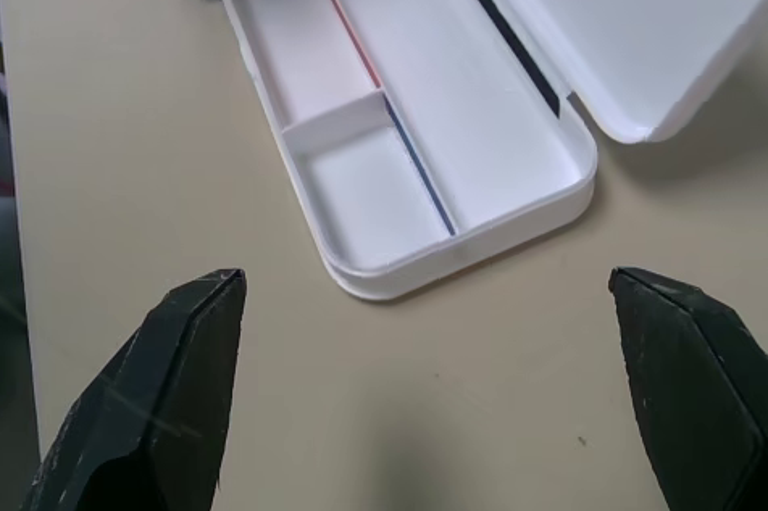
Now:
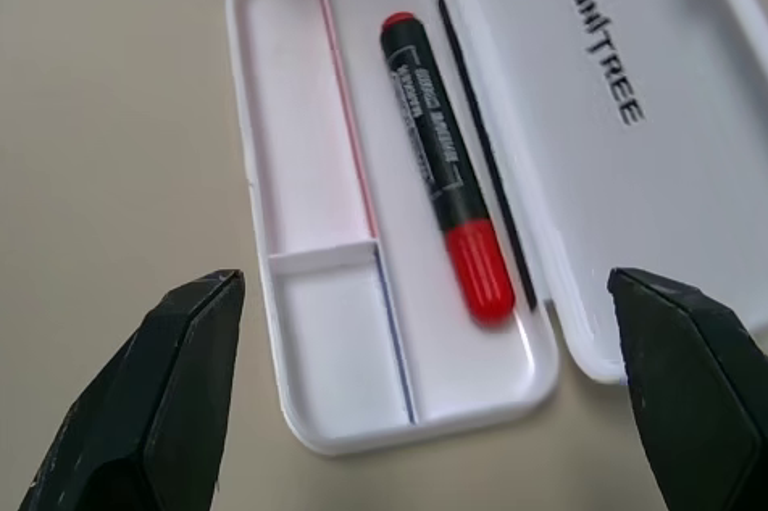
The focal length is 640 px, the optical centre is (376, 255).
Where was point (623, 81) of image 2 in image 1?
out of view
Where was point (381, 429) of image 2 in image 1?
[422, 248]
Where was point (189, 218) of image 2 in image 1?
[205, 126]
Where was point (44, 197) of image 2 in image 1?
[74, 145]
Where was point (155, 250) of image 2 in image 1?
[179, 160]
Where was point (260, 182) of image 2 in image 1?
[263, 76]
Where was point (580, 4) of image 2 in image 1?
out of view
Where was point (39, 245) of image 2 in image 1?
[76, 184]
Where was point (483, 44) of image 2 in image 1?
out of view
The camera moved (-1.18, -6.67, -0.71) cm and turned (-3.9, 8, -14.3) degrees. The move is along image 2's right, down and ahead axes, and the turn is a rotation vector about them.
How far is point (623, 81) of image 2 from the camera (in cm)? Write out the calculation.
Match in image 1: out of view, so can't triangulate
Depth by eye ~ 18.9 cm
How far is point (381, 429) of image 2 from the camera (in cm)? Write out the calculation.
Match in image 1: (422, 248)
Lens distortion: small
Corrected for the turn = (422, 248) rotated by (3.9, -8, 14.3) degrees = (339, 205)
Shift in y = 205 - 429 = -224 px
Pixels from centre = 205 - 255 = -50 px
Depth = (focal length * move down - pixels from centre * move ahead) / shift = (640 * (-6.67) - (-50) * (-0.71)) / (-224) = (-4268.8 - 35.5) / (-224) = -4304.3 / (-224) = 19.2 cm
